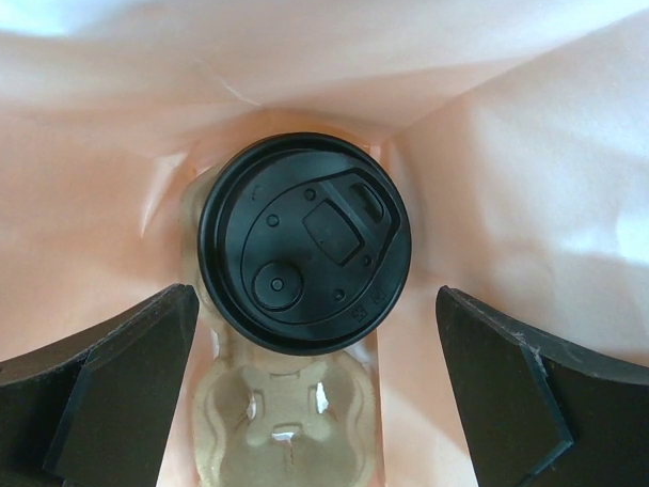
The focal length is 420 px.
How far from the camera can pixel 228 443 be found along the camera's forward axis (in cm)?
17.1

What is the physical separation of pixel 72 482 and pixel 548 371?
92mm

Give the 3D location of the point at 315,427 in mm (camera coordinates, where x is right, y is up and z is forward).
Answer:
(-4, -78, 177)

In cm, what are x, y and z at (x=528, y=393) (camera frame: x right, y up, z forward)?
(4.2, -3.1, 8.5)

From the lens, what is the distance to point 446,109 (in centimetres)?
14.0

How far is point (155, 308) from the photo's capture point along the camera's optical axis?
118mm

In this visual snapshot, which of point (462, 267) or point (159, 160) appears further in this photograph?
point (159, 160)

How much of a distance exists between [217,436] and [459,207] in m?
0.131

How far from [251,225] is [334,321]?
47 millimetres

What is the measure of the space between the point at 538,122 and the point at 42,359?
0.130 metres

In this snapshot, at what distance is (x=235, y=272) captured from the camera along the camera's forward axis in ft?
0.493

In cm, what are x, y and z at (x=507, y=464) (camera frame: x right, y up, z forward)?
(4.2, -5.1, 9.5)

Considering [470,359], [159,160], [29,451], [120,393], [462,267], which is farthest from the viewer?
[159,160]

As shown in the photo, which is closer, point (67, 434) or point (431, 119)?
point (67, 434)

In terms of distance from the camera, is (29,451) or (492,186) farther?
(492,186)

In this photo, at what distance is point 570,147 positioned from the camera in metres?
0.106

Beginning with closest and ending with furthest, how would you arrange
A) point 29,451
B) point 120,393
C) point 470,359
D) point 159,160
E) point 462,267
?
point 29,451 < point 120,393 < point 470,359 < point 462,267 < point 159,160

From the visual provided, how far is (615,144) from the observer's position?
98 millimetres

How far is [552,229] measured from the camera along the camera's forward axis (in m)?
0.109

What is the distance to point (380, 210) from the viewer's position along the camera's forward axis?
0.513 feet

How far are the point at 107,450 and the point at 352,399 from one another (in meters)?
0.111

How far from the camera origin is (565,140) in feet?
0.350
